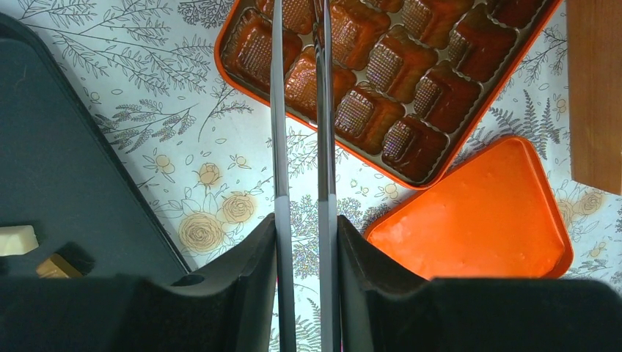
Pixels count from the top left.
> If you average the pixel positions of the long metal tweezers at [277, 80] and the orange lid at [478, 226], is the result to the left or right of the long metal tweezers at [277, 80]? Return JSON.
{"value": "right"}
> Making a two-panel strip of the orange lid at [478, 226] and the long metal tweezers at [277, 80] arranged as they are in the photo, which panel goes on the right, the orange lid at [478, 226] or the long metal tweezers at [277, 80]? Return JSON.
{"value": "the orange lid"}
> If a ripple spread out evenly in all directions from the camera, which object would it pass second, the orange lid at [478, 226] or the long metal tweezers at [277, 80]? Return JSON.
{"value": "the orange lid"}
